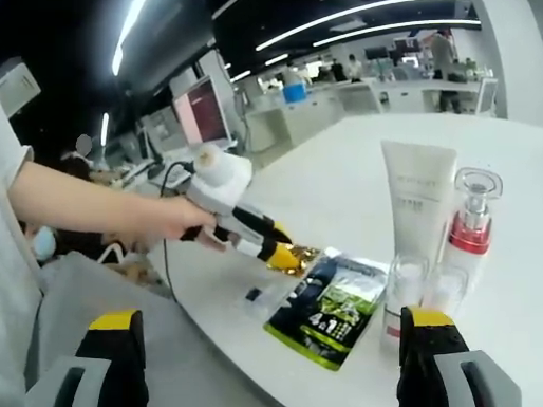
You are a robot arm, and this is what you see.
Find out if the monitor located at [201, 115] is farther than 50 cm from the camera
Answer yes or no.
yes
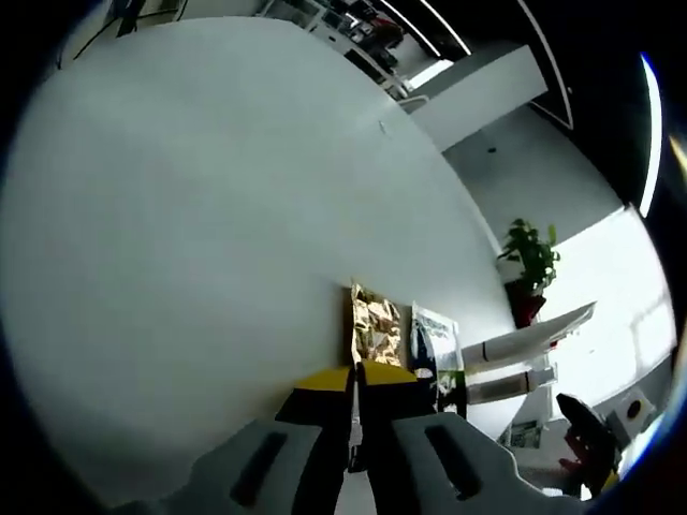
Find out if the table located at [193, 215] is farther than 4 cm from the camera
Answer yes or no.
yes
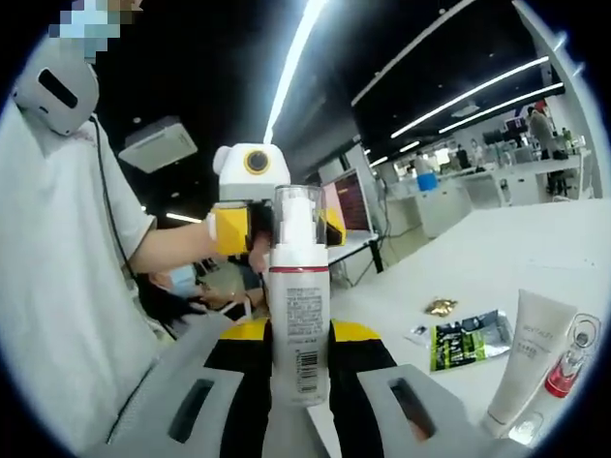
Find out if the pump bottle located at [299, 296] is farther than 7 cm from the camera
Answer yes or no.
yes
